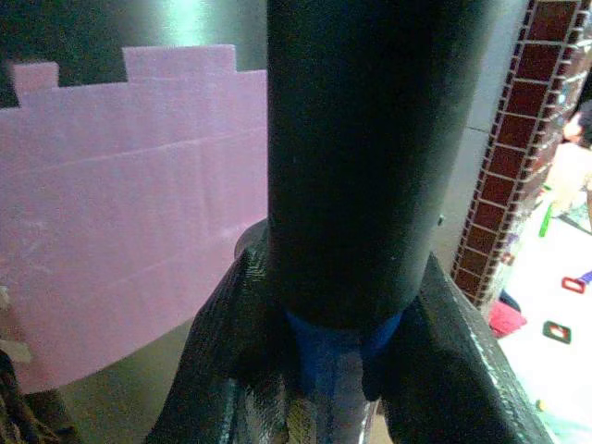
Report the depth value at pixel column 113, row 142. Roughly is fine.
17 inches
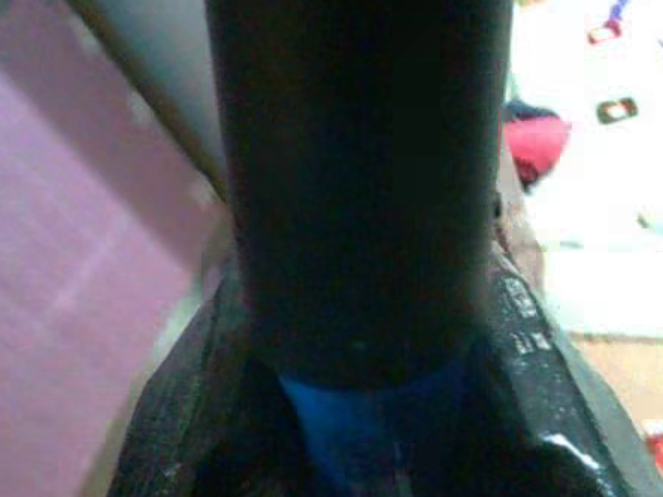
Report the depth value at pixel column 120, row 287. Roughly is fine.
24 inches
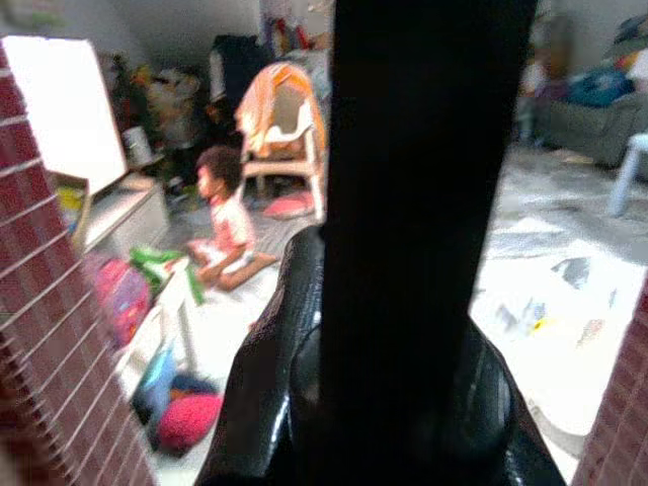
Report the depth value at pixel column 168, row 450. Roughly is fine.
39 inches
